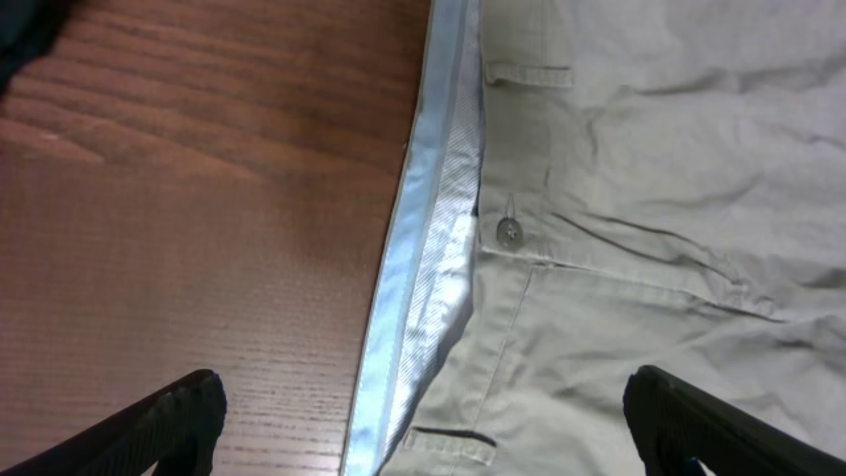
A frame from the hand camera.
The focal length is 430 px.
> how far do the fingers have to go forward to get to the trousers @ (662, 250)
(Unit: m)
about 0.152 m
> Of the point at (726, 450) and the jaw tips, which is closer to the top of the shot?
the jaw tips
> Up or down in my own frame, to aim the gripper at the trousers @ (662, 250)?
down
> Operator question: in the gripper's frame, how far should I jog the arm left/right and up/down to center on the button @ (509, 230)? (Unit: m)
0.046 m to the right; 0.027 m down
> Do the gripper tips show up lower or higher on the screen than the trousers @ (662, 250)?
lower
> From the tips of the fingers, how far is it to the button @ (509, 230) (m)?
about 0.150 m
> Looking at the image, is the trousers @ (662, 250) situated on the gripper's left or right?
right
